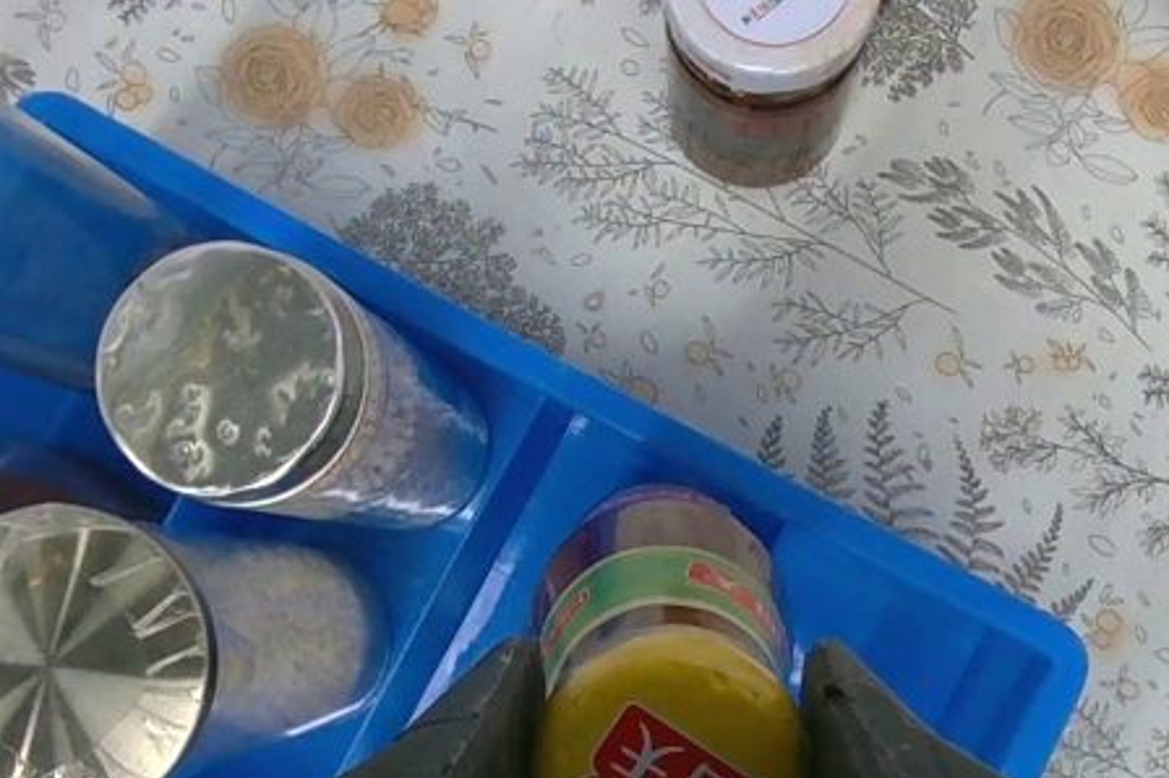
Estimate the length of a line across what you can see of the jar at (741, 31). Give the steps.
Actual size ~ 5.5 cm
Edges: (669, 31), (870, 31)
Apparent size = 870 - 669 = 201 px
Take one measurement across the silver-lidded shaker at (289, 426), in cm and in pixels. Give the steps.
Actual size ~ 5.5 cm
Edges: (277, 513), (313, 271)
Apparent size = sqrt((313 - 277)**2 + (513 - 271)**2) = 245 px
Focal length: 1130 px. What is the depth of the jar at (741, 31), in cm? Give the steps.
Distance = focal length * actual size / apparent size = 1130 * 5.5 / 201 = 30.9 cm
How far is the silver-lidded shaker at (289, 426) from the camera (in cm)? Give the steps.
Distance = focal length * actual size / apparent size = 1130 * 5.5 / 245 = 25.4 cm
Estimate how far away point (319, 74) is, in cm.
41.0
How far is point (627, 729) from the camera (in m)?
0.13
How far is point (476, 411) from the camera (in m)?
0.38
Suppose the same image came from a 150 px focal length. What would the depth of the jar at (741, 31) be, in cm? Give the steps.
Distance = focal length * actual size / apparent size = 150 * 5.5 / 201 = 4.1 cm
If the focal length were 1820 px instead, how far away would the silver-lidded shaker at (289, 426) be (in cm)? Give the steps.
Distance = focal length * actual size / apparent size = 1820 * 5.5 / 245 = 40.9 cm
